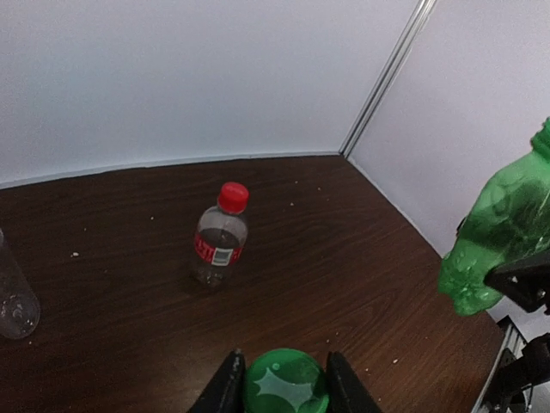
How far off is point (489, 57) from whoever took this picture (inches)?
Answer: 20.5in
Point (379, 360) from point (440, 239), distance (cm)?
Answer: 46.1cm
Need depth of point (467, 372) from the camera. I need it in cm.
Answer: 42.2cm
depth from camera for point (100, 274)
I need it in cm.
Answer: 33.0cm
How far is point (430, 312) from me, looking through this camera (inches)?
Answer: 20.0in
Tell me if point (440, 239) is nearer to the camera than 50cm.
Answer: no
